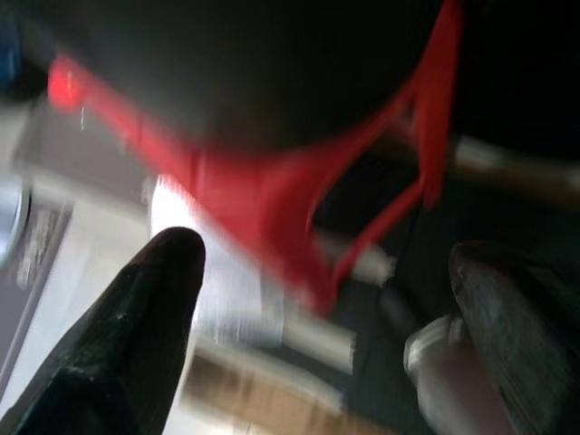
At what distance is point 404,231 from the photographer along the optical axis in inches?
26.28

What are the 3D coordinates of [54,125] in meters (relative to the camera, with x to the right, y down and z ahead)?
(-0.605, -0.233, 0.903)

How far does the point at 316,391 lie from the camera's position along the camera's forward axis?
2.287ft

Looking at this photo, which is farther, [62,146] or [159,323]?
[62,146]

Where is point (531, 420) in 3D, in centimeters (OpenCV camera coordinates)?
(4.4, 3.8, 6.8)

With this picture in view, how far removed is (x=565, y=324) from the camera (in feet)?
0.20

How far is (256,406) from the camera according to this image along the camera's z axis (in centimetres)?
74.7

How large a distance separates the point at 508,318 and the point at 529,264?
12 mm

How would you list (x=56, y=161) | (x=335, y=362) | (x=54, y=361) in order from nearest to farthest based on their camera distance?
1. (x=54, y=361)
2. (x=335, y=362)
3. (x=56, y=161)

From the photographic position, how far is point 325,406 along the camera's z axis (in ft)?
2.33

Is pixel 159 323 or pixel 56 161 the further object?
pixel 56 161

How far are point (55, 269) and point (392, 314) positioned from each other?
76.1 cm

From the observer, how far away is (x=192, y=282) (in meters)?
0.09

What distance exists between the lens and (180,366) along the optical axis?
8.0 cm

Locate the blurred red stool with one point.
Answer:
(264, 195)

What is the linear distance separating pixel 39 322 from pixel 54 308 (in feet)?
0.16

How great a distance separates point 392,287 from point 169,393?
0.64 m

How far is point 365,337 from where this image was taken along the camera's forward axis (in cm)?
67.8
